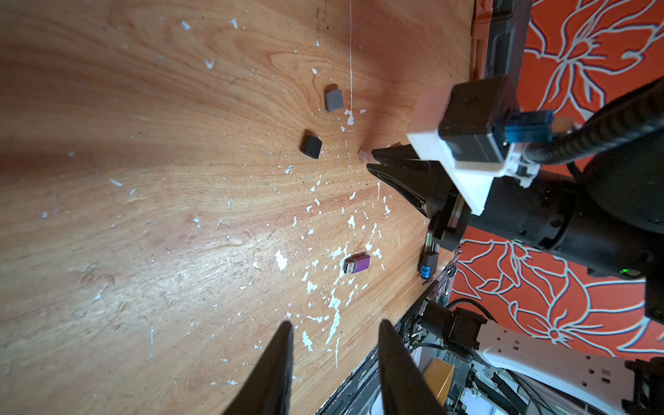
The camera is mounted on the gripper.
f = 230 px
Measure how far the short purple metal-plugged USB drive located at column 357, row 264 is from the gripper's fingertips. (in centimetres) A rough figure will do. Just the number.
19

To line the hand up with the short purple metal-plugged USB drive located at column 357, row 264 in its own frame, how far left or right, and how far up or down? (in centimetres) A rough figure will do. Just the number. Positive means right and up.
(3, -10)

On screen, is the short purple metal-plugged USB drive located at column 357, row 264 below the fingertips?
no

